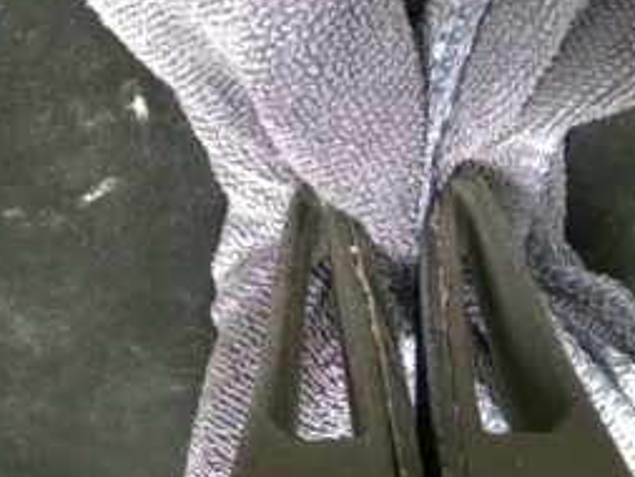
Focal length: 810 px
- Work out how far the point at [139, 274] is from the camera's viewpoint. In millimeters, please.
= 133
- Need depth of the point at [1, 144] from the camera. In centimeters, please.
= 12.0
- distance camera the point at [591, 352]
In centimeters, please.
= 12.1
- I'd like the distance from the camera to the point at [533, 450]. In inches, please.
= 3.0
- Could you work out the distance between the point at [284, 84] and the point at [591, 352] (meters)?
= 0.061
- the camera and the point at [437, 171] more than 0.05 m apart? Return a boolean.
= true
